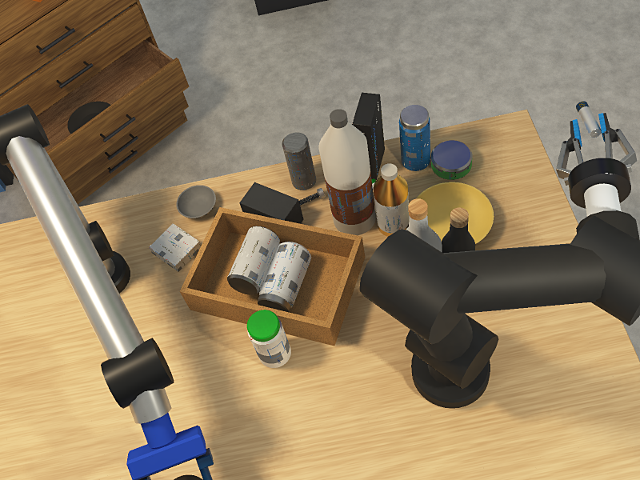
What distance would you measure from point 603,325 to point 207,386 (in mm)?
728

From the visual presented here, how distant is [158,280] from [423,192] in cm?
56.6

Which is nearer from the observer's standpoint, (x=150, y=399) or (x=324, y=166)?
(x=150, y=399)

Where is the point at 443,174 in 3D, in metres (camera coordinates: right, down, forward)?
(0.256, -0.135, 1.571)

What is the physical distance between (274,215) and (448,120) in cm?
141.3

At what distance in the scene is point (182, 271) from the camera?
1.544 meters

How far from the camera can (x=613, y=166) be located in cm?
106.5

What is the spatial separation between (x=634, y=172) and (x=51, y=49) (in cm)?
190.3

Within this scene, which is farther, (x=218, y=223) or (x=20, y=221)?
(x=20, y=221)

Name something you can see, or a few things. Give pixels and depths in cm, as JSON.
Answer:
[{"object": "bolt", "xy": [313, 197], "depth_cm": 158.5}, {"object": "can", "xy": [451, 160], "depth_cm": 156.7}, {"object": "box", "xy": [371, 129], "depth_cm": 147.6}]

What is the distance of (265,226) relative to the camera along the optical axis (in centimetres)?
151.1

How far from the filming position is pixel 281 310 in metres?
1.380

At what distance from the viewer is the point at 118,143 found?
259.0cm

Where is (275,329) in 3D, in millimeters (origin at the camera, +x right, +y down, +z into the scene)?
(-76, 153, 1304)

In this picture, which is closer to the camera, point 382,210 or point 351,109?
point 382,210

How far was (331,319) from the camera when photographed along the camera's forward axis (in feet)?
4.452

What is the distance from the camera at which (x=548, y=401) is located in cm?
130.3

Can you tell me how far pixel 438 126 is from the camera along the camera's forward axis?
107.67 inches
